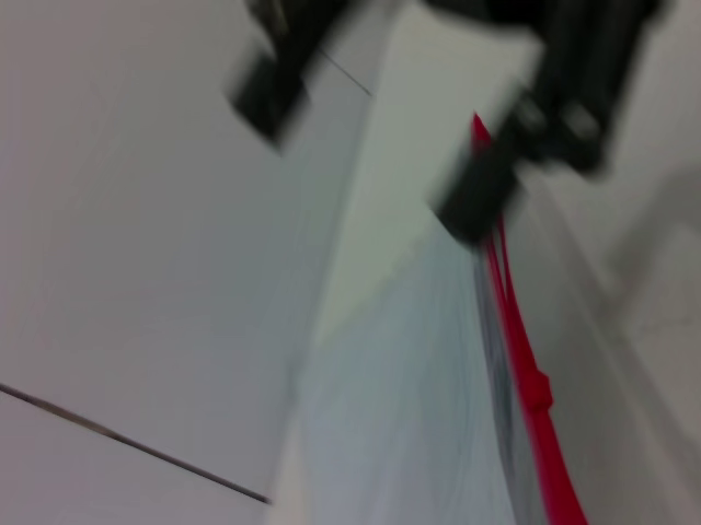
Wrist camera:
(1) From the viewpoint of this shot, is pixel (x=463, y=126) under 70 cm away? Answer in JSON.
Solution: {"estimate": true}
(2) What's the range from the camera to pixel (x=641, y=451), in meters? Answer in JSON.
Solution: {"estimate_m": 0.244}
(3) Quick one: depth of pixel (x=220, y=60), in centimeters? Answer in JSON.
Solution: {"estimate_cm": 55.1}
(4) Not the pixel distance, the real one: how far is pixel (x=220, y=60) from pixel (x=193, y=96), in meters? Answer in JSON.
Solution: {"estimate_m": 0.046}
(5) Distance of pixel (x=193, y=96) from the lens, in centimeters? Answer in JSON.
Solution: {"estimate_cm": 52.7}
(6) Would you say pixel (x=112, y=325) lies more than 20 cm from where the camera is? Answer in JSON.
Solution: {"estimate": true}
